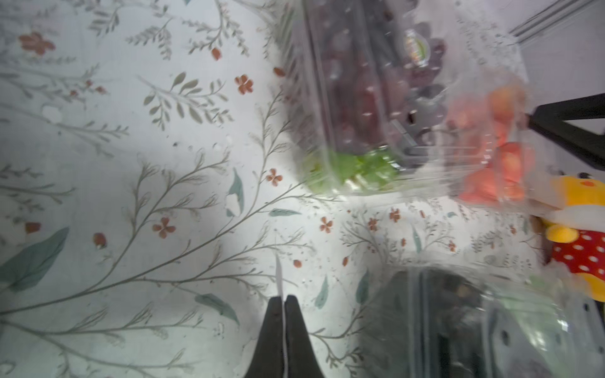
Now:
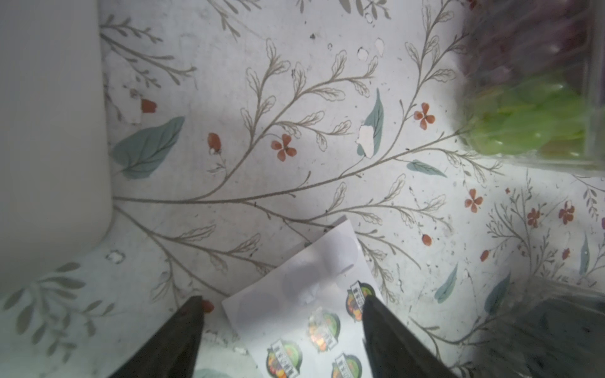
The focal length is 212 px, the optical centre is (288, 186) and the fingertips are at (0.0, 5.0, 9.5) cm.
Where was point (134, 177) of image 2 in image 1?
[22, 289]
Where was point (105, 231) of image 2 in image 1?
out of view
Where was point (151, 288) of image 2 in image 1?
out of view
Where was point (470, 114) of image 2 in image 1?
[304, 169]
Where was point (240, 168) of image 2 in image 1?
[127, 253]
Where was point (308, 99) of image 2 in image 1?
[179, 188]
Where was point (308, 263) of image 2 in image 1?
[201, 313]
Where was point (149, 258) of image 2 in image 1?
[42, 357]
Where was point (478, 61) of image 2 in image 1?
[299, 135]
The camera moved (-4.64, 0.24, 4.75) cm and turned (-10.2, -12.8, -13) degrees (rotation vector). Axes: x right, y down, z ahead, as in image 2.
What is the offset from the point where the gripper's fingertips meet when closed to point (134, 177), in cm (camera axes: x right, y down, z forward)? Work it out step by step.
In image 1: (22, 289)
Lens distortion: small, but non-square pixels can throw off triangulation
Depth: about 9.0 cm
Right of the camera = (x - centre x) * depth / focal length = (134 - 288) * 9.0 / 212 = -6.5 cm
Down from the camera = (y - centre y) * depth / focal length = (177 - 186) * 9.0 / 212 = -0.4 cm
Offset = (right, down, depth) - fingertips = (-6.5, -0.4, 9.0) - (0.0, 5.0, 9.5) = (-6.5, -5.4, -0.5) cm
Between the fingers? no
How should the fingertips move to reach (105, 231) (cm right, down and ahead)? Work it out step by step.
In image 1: out of view, so can't triangulate
Depth: about 8.8 cm
Right of the camera = (x - centre x) * depth / focal length = (105 - 288) * 8.8 / 212 = -7.6 cm
Down from the camera = (y - centre y) * depth / focal length = (231 - 186) * 8.8 / 212 = 1.9 cm
Offset = (right, down, depth) - fingertips = (-7.6, 1.9, 8.8) - (0.0, 5.0, 9.5) = (-7.6, -3.1, -0.7) cm
Between the fingers? no
